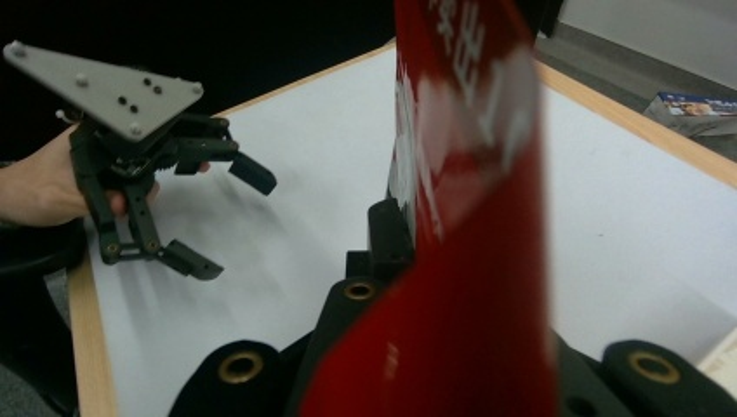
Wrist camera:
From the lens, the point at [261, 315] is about 28.9 cm away.
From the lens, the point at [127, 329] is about 28.9 cm away.
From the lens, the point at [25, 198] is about 26.5 cm away.
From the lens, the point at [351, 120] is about 42.3 cm away.
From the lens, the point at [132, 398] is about 25.8 cm away.
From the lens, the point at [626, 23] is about 153.3 cm away.
